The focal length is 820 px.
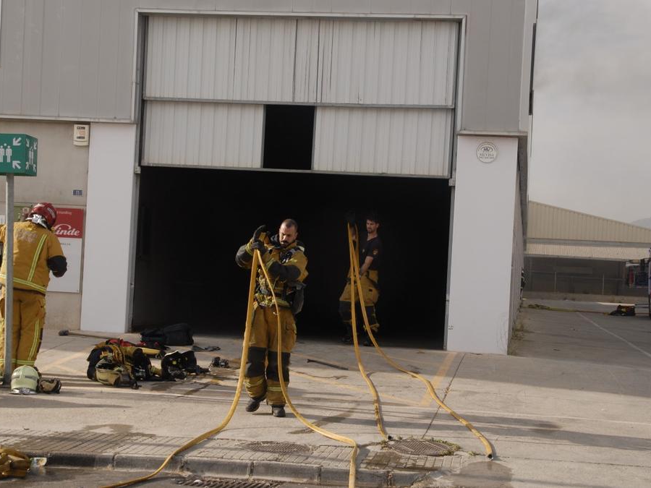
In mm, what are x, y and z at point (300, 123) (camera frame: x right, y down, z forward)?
(-527, -2558, 17485)

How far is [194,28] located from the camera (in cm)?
1350

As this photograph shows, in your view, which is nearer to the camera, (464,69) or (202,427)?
(202,427)

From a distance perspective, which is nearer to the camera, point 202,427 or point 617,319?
point 202,427

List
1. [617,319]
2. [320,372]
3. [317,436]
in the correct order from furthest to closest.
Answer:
[617,319] > [320,372] > [317,436]

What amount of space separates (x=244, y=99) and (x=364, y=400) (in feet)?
20.9

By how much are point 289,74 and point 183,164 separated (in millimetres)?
2281

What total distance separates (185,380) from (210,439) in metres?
2.84

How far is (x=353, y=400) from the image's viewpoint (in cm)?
873

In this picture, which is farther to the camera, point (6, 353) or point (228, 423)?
point (6, 353)

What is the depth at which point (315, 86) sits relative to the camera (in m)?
13.1

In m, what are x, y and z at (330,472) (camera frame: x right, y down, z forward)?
(0.03, 1.63, 5.89)

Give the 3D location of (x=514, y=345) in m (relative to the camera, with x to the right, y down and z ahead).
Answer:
(3.36, 1.81, 14.56)

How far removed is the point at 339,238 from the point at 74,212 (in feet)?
42.9

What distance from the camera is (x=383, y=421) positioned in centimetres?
773

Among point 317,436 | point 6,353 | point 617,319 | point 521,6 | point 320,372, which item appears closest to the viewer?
point 317,436

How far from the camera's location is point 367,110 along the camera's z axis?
13098 millimetres

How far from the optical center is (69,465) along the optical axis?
6.09m

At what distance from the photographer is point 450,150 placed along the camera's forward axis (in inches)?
506

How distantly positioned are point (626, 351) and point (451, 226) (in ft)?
16.1

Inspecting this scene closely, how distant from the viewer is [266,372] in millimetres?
7803

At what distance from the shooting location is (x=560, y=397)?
9396mm

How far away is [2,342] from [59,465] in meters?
3.01
